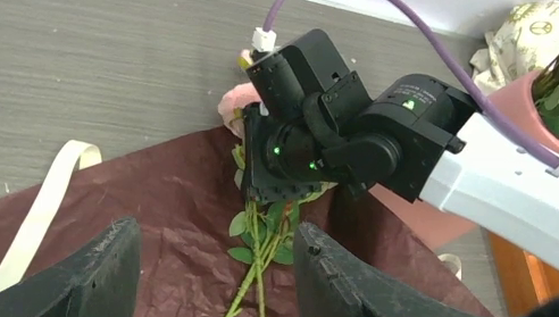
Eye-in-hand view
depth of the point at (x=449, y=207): 0.346 meters
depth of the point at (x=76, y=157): 0.493 meters
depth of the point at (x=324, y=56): 0.379 meters
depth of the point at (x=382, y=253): 0.521 meters
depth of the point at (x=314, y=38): 0.378 meters
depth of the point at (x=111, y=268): 0.106 meters
